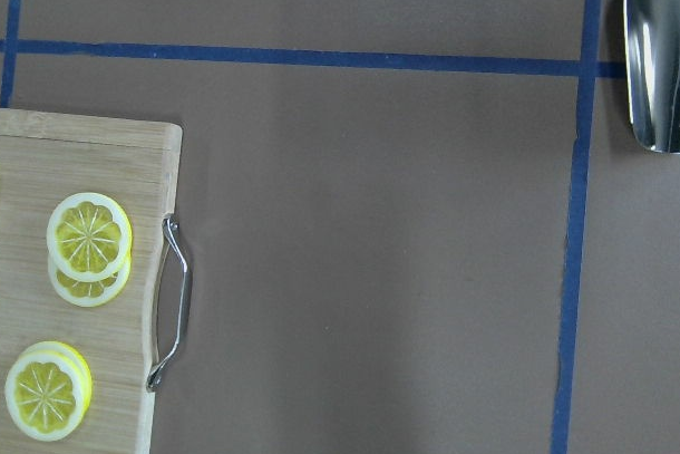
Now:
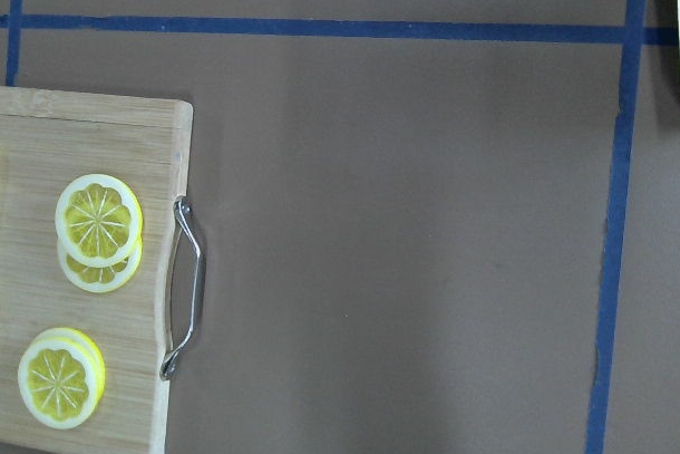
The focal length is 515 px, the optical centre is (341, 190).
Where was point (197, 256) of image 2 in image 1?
[184, 271]
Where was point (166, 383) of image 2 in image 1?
[152, 394]
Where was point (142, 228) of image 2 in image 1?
[131, 244]
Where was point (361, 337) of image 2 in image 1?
[341, 348]
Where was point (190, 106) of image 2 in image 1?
[179, 129]
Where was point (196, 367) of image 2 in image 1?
[181, 379]
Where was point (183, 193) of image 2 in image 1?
[171, 211]
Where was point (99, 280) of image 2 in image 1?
[88, 294]
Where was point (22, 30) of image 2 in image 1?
[18, 55]
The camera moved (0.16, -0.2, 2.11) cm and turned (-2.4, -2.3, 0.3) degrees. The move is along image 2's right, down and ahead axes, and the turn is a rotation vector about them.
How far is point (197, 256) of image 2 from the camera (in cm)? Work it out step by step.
Same point in image 1: (184, 271)
Lens distortion: small
With the camera's turn undone = (184, 271) rotated by (2.4, 2.3, -0.3) degrees = (208, 249)
Shift in x = 208 - 197 = 11 px
Pixels from centre = 208 - 341 = -133 px
Depth = (focal length × move right - pixels from centre × move ahead) / shift = (515 × 0.16 - (-133) × 2.11) / 11 = (82.4 - (-280.63)) / 11 = 363.03 / 11 = 33.0 cm
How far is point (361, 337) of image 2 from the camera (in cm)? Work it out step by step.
Same point in image 1: (341, 348)
Lens distortion: small
With the camera's turn undone = (341, 348) rotated by (2.4, 2.3, -0.3) degrees = (362, 325)
Shift in y = 325 - 337 = -12 px
Pixels from centre = 325 - 190 = 135 px
Depth = (focal length × move down - pixels from centre × move ahead) / shift = (515 × (-0.2) - 135 × 2.11) / (-12) = (-103 - 284.85) / (-12) = -387.85 / (-12) = 32.3 cm
